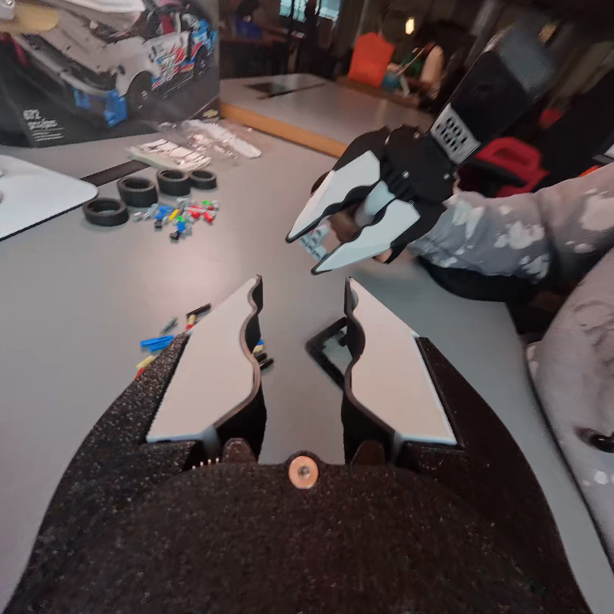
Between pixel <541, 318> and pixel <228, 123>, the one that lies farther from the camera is pixel <228, 123>.
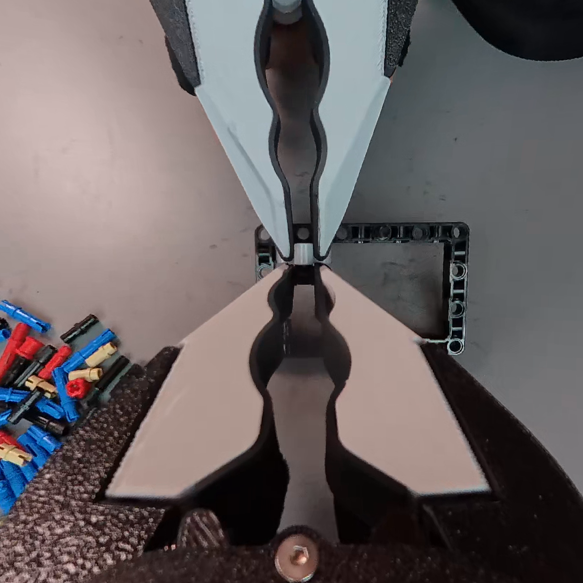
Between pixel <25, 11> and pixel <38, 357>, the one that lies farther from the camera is pixel <25, 11>.
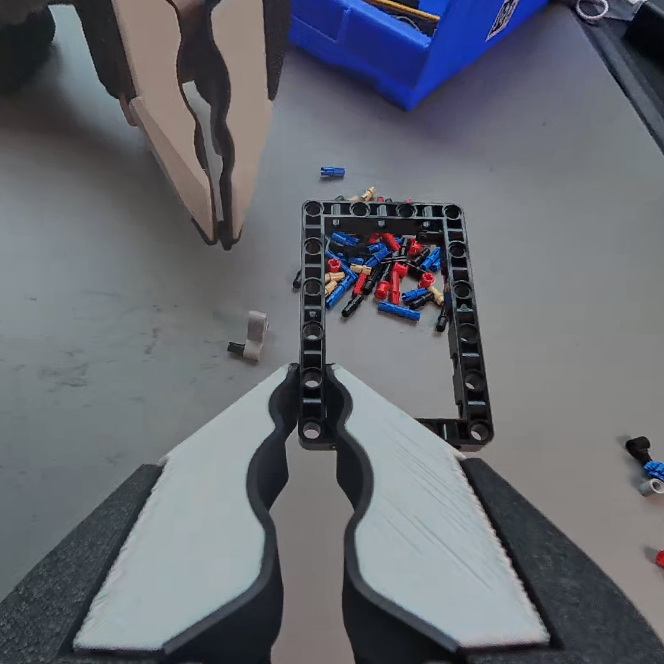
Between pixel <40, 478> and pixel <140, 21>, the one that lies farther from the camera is pixel <140, 21>.
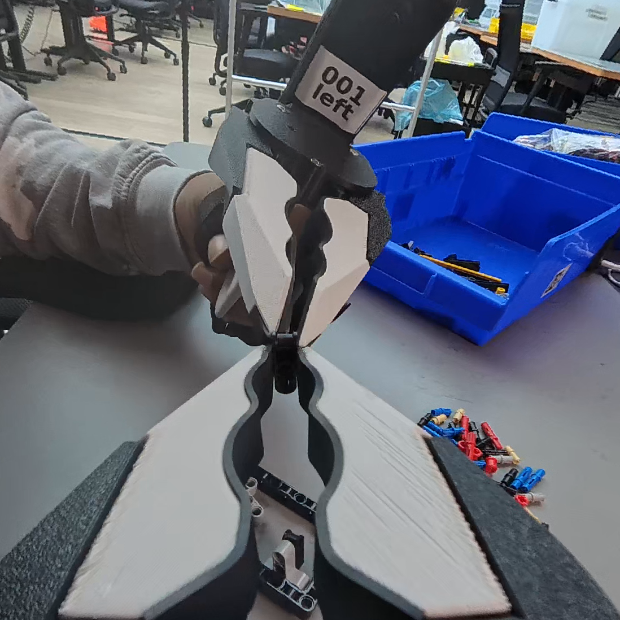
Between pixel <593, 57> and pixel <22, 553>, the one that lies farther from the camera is pixel <593, 57>.
